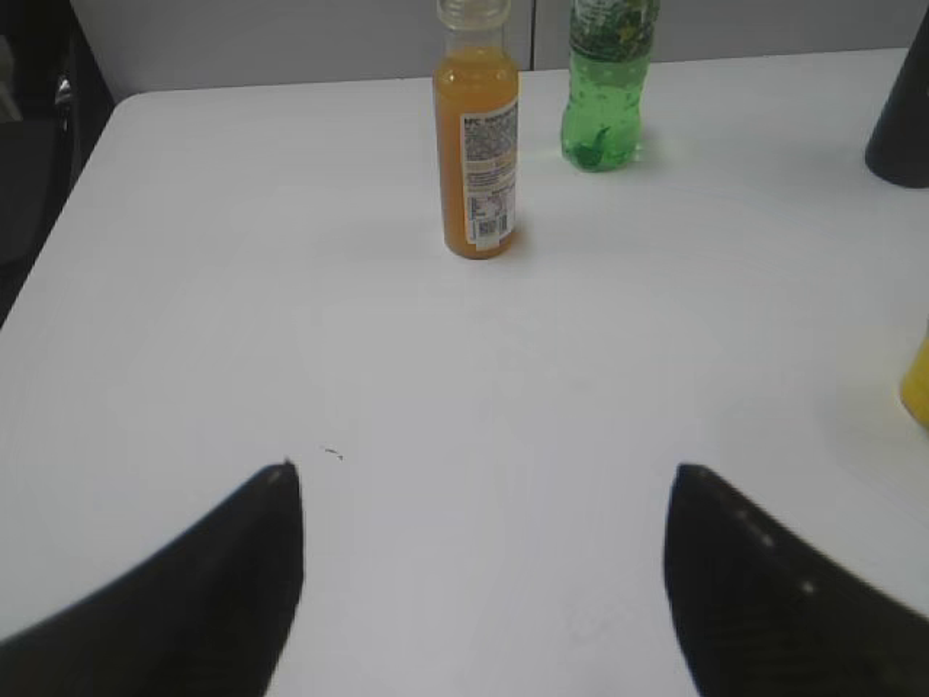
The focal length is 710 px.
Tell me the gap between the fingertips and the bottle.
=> 34.5 cm
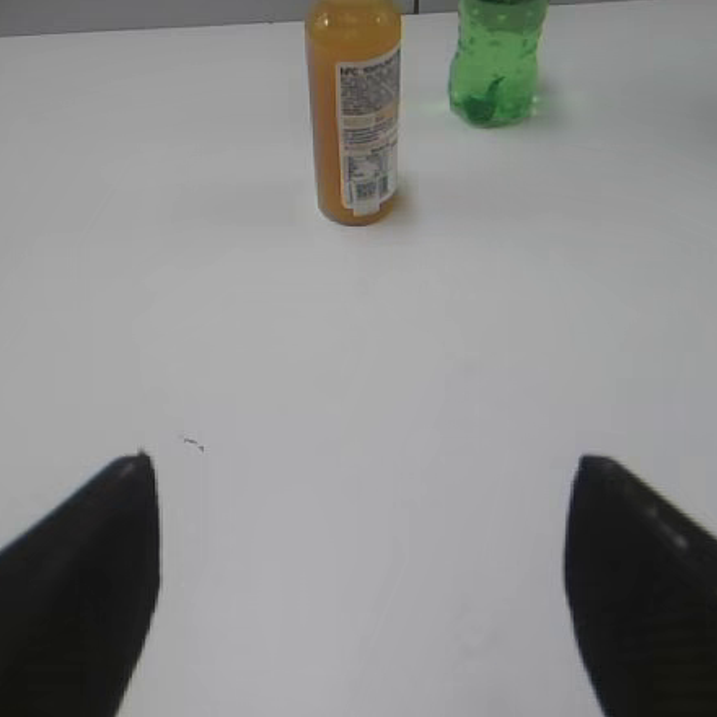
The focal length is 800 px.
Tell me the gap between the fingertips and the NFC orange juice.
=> 34.4 cm
